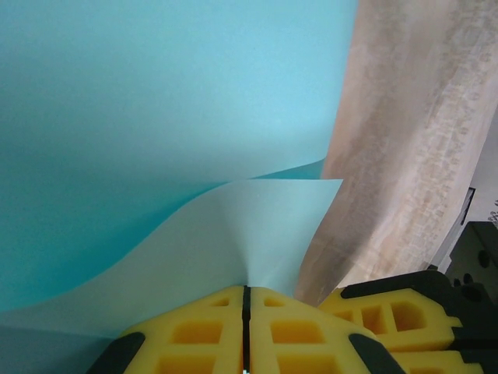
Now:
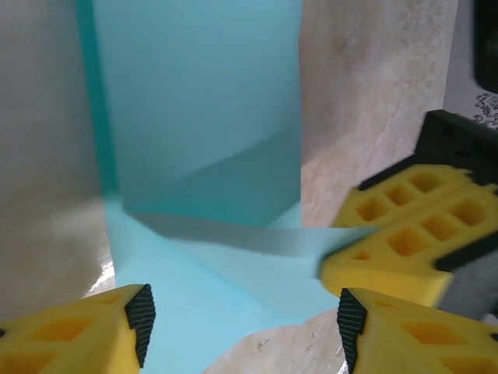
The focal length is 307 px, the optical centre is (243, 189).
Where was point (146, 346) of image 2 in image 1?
on the gripper
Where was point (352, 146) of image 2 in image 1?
[412, 99]
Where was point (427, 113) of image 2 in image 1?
moved
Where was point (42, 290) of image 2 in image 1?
out of view
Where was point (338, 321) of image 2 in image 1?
on the gripper
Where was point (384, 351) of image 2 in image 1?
on the gripper
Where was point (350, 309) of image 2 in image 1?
on the gripper
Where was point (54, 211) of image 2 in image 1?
out of view
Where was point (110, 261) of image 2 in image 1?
out of view
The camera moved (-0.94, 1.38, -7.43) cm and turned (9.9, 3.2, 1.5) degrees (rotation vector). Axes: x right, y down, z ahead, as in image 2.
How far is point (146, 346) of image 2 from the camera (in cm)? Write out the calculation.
Match in image 1: it moves with the camera, so can't triangulate
Depth by eye ≈ 9.2 cm
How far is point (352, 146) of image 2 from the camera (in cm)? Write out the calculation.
Match in image 1: (412, 99)
Lens distortion: small
Without the rotation = (412, 99) rotated by (-9.9, -3.2, -1.5) degrees = (383, 152)
Disparity in x = 383 - 352 = 31 px
Pixels from centre = 383 - 243 = 140 px
Depth = (focal length * move right - pixels from centre * move ahead) / disparity = (307 * (-0.94) - 140 * (-7.43)) / 31 = (-288.58 - (-1040.2)) / 31 = 751.62 / 31 = 24.2 cm
